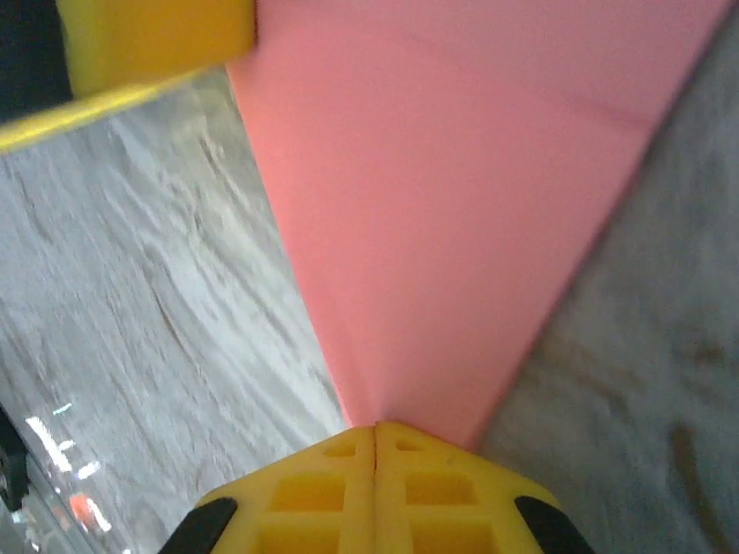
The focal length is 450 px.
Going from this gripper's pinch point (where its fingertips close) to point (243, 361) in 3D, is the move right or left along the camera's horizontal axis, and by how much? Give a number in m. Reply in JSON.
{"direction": "left", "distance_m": 0.035}

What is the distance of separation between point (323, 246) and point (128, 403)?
126mm

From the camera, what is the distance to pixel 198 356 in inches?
5.21

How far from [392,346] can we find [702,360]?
50mm

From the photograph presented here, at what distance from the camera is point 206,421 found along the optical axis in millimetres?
138

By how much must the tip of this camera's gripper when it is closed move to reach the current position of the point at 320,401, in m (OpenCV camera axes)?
(-0.013, -0.007, 0.011)

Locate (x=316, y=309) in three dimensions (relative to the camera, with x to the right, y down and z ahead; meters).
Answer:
(-0.012, 0.007, 0.098)

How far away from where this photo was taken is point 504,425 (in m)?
0.078

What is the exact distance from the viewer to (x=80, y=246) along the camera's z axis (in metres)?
0.165

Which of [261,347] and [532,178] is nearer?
[532,178]

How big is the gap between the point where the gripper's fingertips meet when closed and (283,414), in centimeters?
3.1

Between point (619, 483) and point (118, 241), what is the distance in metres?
0.150

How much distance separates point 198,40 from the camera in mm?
77

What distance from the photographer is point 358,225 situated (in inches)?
3.41

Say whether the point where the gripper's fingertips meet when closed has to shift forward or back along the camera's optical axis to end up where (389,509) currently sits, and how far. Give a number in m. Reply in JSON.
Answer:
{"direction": "back", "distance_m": 0.033}

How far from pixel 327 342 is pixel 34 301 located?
18.5 cm

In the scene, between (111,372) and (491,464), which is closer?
(491,464)

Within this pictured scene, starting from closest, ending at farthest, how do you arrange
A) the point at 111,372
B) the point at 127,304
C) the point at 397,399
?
the point at 397,399
the point at 127,304
the point at 111,372

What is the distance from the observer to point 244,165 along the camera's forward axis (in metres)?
0.102

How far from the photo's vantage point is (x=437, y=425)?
8.7cm

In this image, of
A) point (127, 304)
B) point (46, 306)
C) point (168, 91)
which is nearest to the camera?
point (168, 91)

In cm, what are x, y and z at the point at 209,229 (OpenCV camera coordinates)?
(-4.1, -1.2, 11.5)

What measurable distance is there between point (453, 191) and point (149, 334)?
11.8 cm

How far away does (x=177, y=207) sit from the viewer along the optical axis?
4.78 inches

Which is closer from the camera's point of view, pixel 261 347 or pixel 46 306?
pixel 261 347

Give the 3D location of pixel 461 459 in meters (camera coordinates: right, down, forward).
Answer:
(0.015, 0.030, 0.075)
